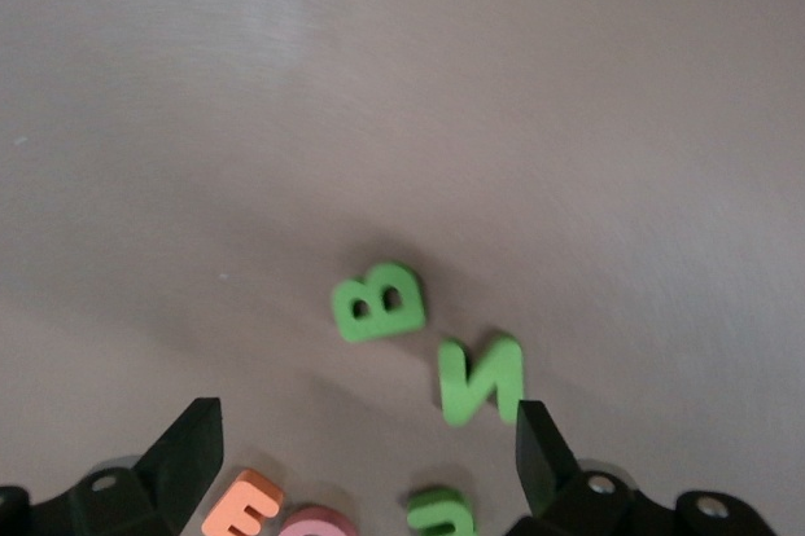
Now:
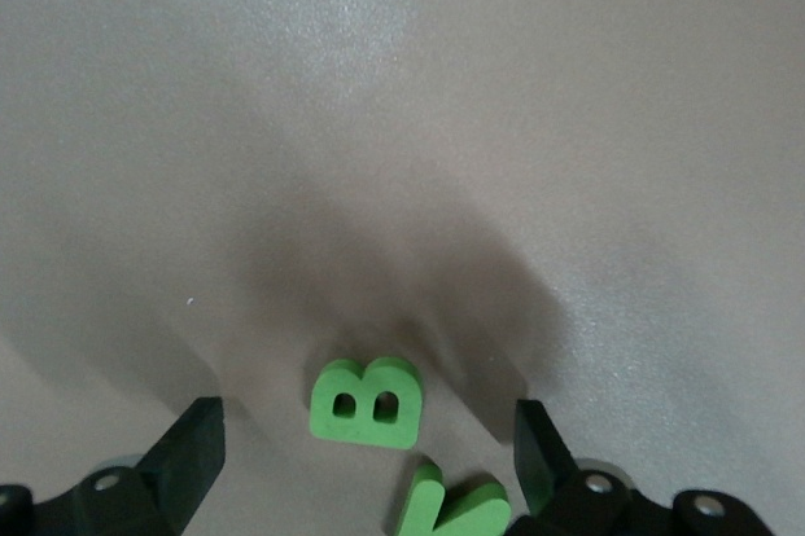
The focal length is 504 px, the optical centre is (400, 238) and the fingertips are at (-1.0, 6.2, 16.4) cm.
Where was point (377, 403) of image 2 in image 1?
[384, 298]
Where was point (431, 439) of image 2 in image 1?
[440, 316]
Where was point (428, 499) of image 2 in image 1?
[452, 361]
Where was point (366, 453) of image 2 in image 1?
[391, 343]
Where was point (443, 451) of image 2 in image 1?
[454, 322]
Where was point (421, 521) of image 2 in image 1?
[455, 383]
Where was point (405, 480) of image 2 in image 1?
[432, 357]
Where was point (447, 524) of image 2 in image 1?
[476, 379]
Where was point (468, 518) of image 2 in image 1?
[491, 367]
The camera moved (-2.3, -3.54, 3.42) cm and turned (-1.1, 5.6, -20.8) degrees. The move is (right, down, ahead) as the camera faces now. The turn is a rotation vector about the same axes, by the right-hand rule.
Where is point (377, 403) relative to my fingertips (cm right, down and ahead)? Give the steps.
Same point in image 1: (384, 298)
Lens distortion: small
With the camera's turn undone = (384, 298) rotated by (1.1, -5.6, 20.8) degrees = (317, 270)
Disparity in y = 270 - 403 = -133 px
Pixels from centre = 270 - 238 = 32 px
Depth = (focal length × move down - pixels from centre × move ahead) / disparity = (504 × (-3.54) - 32 × 3.42) / (-133) = (-1784.16 - 109.44) / (-133) = -1893.6 / (-133) = 14.2 cm
Right of the camera = (x - centre x) × depth / focal length = (377 - 400) × 14.2 / 504 = -0.6 cm
Down from the camera = (y - centre y) × depth / focal length = (403 - 238) × 14.2 / 504 = 4.6 cm
Offset = (right, down, depth) - fingertips = (-0.6, 4.6, 14.2) - (-1.0, 6.2, 16.4) = (0.4, -1.6, -2.2) cm
Would the fingertips close on that exact spot? maybe
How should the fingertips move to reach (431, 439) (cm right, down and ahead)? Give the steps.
Same point in image 1: (440, 316)
Lens distortion: small
With the camera's turn undone = (440, 316) rotated by (1.1, -5.6, 20.8) degrees = (363, 307)
Disparity in y = 307 - 439 = -132 px
Pixels from centre = 307 - 238 = 69 px
Depth = (focal length × move down - pixels from centre × move ahead) / disparity = (504 × (-3.54) - 69 × 3.42) / (-132) = (-1784.16 - 235.98) / (-132) = -2020.14 / (-132) = 15.3 cm
Right of the camera = (x - centre x) × depth / focal length = (431 - 400) × 15.3 / 504 = 0.9 cm
Down from the camera = (y - centre y) × depth / focal length = (439 - 238) × 15.3 / 504 = 6.1 cm
Offset = (right, down, depth) - fingertips = (0.9, 6.1, 15.3) - (-1.0, 6.2, 16.4) = (1.9, -0.1, -1.1) cm
Would the fingertips close on that exact spot? yes
